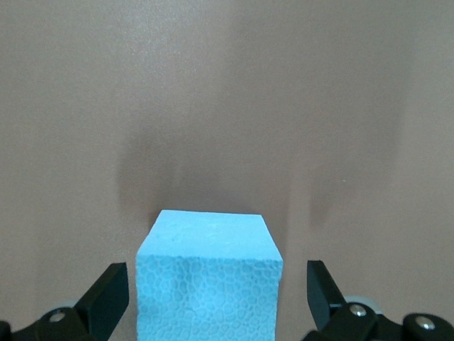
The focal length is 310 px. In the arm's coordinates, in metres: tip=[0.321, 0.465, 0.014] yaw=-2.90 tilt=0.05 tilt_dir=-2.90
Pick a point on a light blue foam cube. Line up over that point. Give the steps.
Light blue foam cube: pixel (208, 275)
Going straight down, the gripper lands at: (217, 266)
Error right in the picture: about -0.003 m
Error up in the picture: about 0.017 m, ignoring height (the point only appears below the landing spot because of the viewpoint)
Picture right, in the arm's axes = (cos(yaw), sin(yaw)) = (cos(-2.90), sin(-2.90)) = (-0.971, -0.239)
Picture up, in the arm's axes = (-sin(yaw), cos(yaw)) = (0.239, -0.971)
Move = error right * picture right + error up * picture up = -0.003 * (-0.971, -0.239) + 0.017 * (0.239, -0.971) = (0.007, -0.016) m
Goal = tip + move = (0.321, 0.465) + (0.007, -0.016) = (0.328, 0.449) m
Distance to move = sqrt(0.007^2 + (-0.016)^2) = 0.017 m
Lined up to begin with (within 0.02 m)? 0.017 < 0.02, so yes
